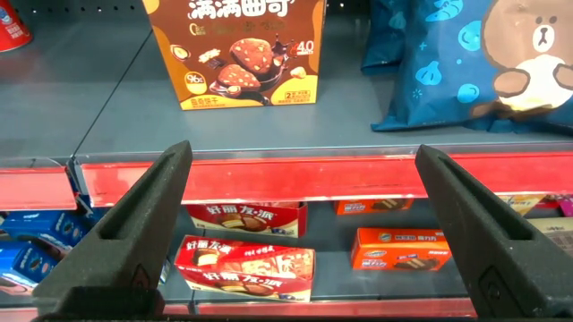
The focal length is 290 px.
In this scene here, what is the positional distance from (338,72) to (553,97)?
0.188 meters

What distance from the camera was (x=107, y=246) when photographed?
7.2 cm

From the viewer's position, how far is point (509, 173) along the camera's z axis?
0.254 metres

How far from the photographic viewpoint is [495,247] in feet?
0.248

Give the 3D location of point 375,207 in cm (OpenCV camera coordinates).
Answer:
(19.9, 10.6, 64.7)

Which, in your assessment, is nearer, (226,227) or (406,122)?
(406,122)

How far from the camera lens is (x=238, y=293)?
54.1cm

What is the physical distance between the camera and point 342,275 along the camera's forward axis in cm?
57.4

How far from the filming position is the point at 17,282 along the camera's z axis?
19.90 inches

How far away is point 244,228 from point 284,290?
0.543 feet

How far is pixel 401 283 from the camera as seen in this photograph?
0.561m

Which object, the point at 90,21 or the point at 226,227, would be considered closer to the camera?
the point at 90,21

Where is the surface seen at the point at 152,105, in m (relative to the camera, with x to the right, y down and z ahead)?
(-0.134, -0.055, 0.297)

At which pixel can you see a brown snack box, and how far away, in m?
[235,49], 0.246 m

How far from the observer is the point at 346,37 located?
386 mm

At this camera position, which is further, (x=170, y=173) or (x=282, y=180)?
(x=282, y=180)

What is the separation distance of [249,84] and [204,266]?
13.55 inches

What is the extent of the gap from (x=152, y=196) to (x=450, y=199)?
0.312ft
